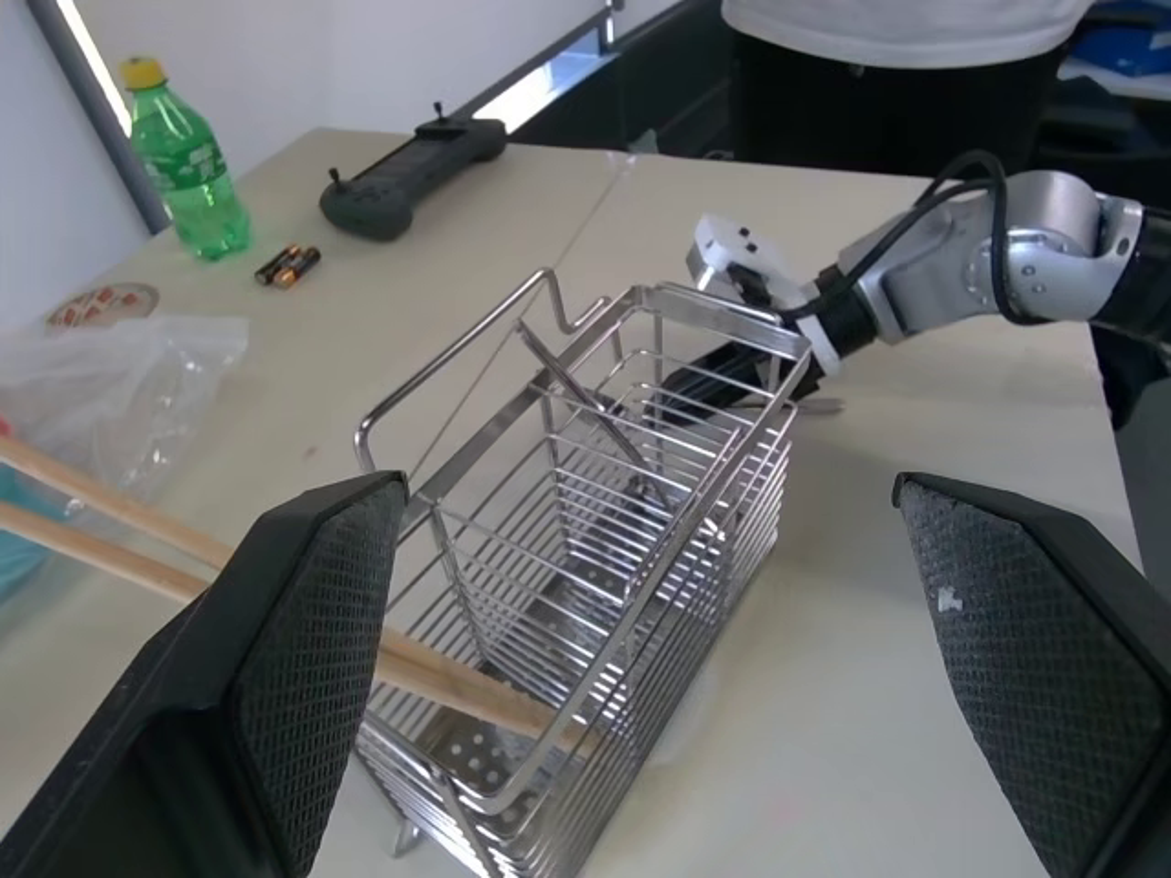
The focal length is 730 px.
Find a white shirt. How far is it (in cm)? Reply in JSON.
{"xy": [855, 32], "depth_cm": 72.5}
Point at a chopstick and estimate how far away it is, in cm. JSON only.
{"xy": [408, 666], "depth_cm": 21.5}
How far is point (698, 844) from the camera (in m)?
0.274
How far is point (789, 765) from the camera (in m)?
0.292
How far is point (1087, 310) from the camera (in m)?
0.328
